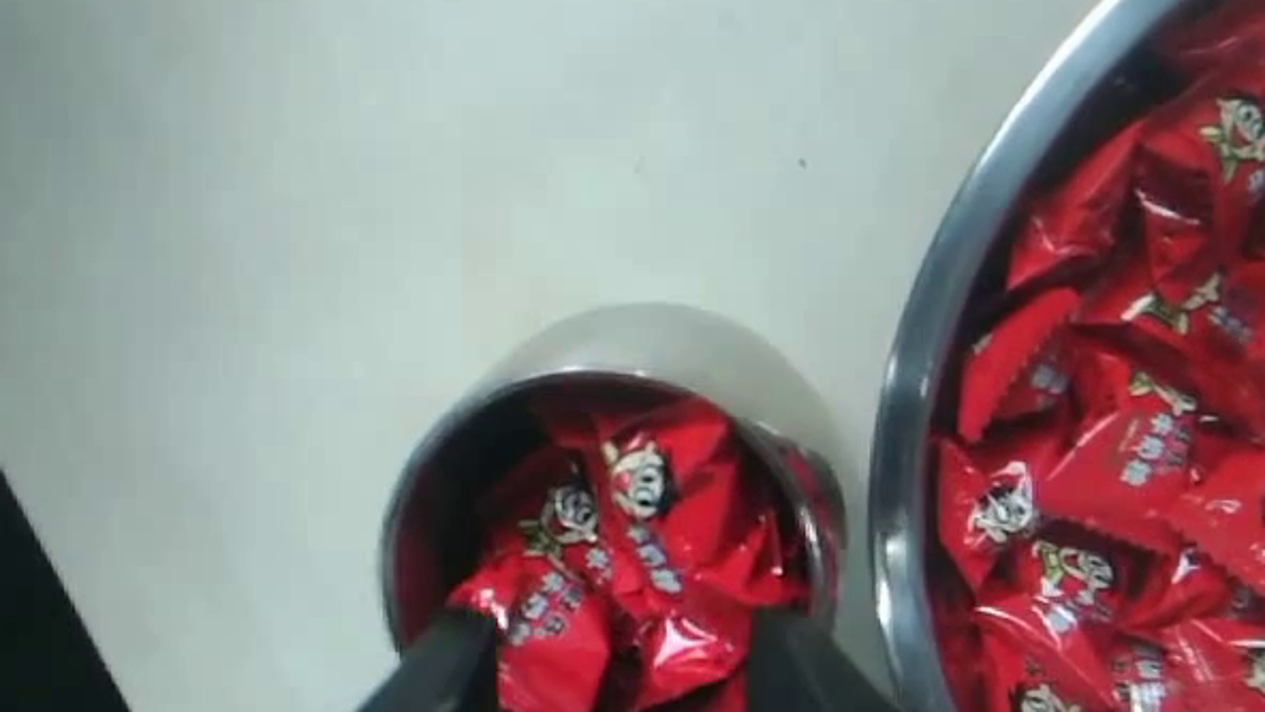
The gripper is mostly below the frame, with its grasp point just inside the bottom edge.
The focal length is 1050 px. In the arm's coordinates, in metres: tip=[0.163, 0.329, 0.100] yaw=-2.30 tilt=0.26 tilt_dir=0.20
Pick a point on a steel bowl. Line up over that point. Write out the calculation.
Steel bowl: at (1090, 84)
Spot straight below the gripper: (672, 571)
Error right in the image ≈ 0.058 m
Error up in the image ≈ 0.072 m
Image right, in the arm's axes = (cos(yaw), sin(yaw)) = (cos(-2.30), sin(-2.30)) = (-0.666, -0.746)
Image up, in the arm's axes = (-sin(yaw), cos(yaw)) = (0.746, -0.666)
Move = error right × image right + error up × image up = 0.058 × (-0.666, -0.746) + 0.072 × (0.746, -0.666) = (0.015, -0.091) m
Goal = tip + move = (0.163, 0.329) + (0.015, -0.091) = (0.178, 0.238) m
Length of the move = √(0.015² + (-0.091)²) = 0.092 m
Lined up to begin with (within 0.02 m)? 0.092 ≥ 0.02, so no
